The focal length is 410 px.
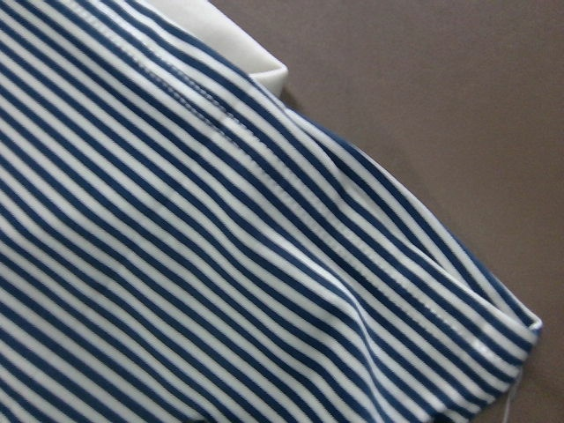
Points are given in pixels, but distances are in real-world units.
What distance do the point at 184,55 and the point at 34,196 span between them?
0.074m

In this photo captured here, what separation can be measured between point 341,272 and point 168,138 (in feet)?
0.259

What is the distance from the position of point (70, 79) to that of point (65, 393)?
0.111 metres

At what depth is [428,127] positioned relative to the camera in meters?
0.153

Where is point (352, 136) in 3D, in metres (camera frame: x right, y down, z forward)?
(0.026, -0.028, 0.152)

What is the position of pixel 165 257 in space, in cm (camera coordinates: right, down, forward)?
(-4.2, 1.7, 14.4)

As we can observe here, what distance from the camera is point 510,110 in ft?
0.500

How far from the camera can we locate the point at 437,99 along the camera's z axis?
0.154m

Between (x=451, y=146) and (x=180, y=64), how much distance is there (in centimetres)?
10.5

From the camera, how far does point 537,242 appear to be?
146 millimetres

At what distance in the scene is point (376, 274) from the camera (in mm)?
145

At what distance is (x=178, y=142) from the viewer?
0.148m

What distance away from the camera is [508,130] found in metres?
0.152

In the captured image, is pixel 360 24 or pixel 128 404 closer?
pixel 128 404

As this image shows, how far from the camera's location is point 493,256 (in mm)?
145

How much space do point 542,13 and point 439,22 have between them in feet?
0.133

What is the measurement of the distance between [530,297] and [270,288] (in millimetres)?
92

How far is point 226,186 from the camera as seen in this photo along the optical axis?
0.145 m

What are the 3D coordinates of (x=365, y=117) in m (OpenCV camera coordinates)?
(0.031, -0.035, 0.153)
